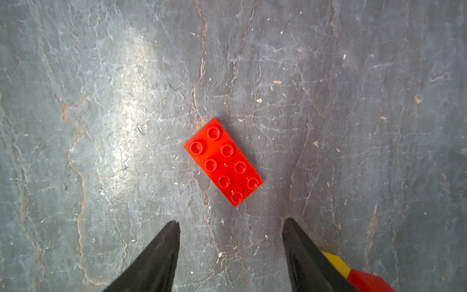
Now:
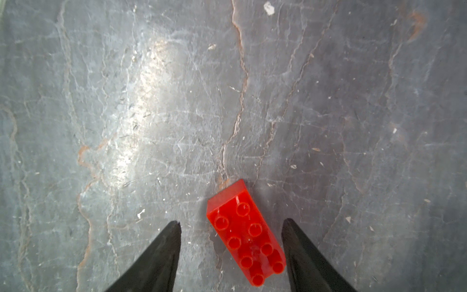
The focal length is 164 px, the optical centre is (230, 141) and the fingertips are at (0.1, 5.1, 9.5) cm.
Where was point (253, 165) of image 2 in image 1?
[222, 103]
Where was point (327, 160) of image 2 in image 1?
[288, 91]
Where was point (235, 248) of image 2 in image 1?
[211, 170]
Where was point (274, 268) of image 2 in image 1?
[250, 184]
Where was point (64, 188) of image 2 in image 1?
[53, 146]
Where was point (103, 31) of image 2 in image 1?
out of view
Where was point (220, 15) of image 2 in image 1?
out of view
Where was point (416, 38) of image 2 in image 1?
out of view
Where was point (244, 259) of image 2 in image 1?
[221, 179]
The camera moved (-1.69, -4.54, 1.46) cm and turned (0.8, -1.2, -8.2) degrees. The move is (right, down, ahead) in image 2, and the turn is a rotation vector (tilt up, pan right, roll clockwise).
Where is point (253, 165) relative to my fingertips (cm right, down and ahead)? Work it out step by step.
Match in image 1: (222, 103)
Lens distortion: small
Without the rotation = (222, 103) rotated by (-0.8, 1.2, 8.2) degrees = (231, 105)
Parallax in y = 105 − 165 = -60 px
Pixels from centre = 105 − 141 = -36 px
Depth = (focal length × move down − pixels from centre × move ahead) / parallax = (164 × (-4.54) − (-36) × 1.46) / (-60) = (-744.56 − (-52.56)) / (-60) = -692 / (-60) = 11.5 cm
Right of the camera = (x − centre x) × depth / focal length = (253 − 230) × 11.5 / 164 = 1.6 cm
Down from the camera = (y − centre y) × depth / focal length = (165 − 141) × 11.5 / 164 = 1.7 cm
Offset = (right, down, depth) − fingertips = (1.6, 1.7, 11.5) − (0.1, 5.1, 9.5) = (1.5, -3.4, 2.0) cm
Between the fingers? no
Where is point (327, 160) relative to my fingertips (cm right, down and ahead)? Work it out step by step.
Match in image 1: (288, 91)
Lens distortion: small
Without the rotation = (288, 91) rotated by (-0.8, 1.2, 8.2) degrees = (298, 102)
Parallax in y = 102 − 160 = -58 px
Pixels from centre = 102 − 141 = -39 px
Depth = (focal length × move down − pixels from centre × move ahead) / parallax = (164 × (-4.54) − (-39) × 1.46) / (-58) = (-744.56 − (-56.94)) / (-58) = -687.62 / (-58) = 11.9 cm
Right of the camera = (x − centre x) × depth / focal length = (327 − 230) × 11.9 / 164 = 7.0 cm
Down from the camera = (y − centre y) × depth / focal length = (160 − 141) × 11.9 / 164 = 1.4 cm
Offset = (right, down, depth) − fingertips = (7.0, 1.4, 11.9) − (0.1, 5.1, 9.5) = (6.9, -3.7, 2.4) cm
Between the fingers? no
